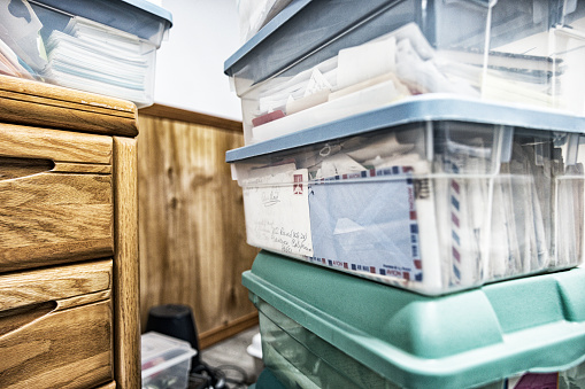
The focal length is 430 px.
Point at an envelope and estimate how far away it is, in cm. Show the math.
Pixel: (367, 223)
Opposite edges: (309, 189), (420, 254)
Size in pixels = √((420 - 309)² + (254 - 189)²) = 129 px
Actual size ≈ 12.4 cm
Depth = focal length × actual size / size in pixels = 430 × 12.4 / 129 = 41.3 cm
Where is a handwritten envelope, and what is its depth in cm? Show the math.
Pixel: (278, 210)
Opposite edges: (271, 168), (286, 253)
Size in pixels = √((286 - 271)² + (253 - 168)²) = 86 px
Actual size ≈ 11.0 cm
Depth = focal length × actual size / size in pixels = 430 × 11.0 / 86 = 55.0 cm
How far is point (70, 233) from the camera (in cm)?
47.3
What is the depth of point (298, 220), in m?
0.516
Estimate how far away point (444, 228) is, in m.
0.369
